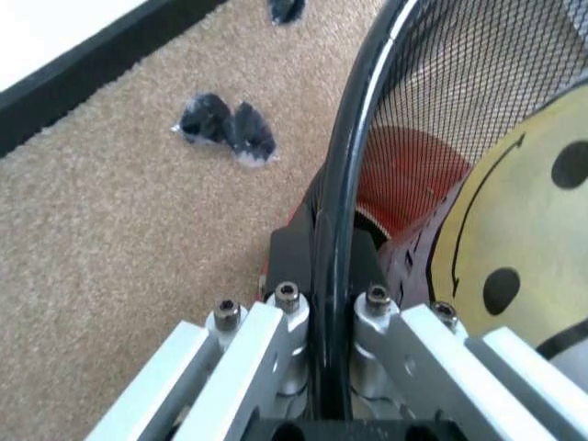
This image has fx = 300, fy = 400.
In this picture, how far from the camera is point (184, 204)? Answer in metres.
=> 0.336m.
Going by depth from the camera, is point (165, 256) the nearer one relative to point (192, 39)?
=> Yes
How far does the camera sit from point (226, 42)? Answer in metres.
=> It's roughly 0.382m from the lens.
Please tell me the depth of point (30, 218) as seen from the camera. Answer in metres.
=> Approximately 0.301m.
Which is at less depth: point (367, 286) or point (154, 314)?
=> Should be point (367, 286).
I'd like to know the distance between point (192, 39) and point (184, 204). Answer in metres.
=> My estimate is 0.161m.
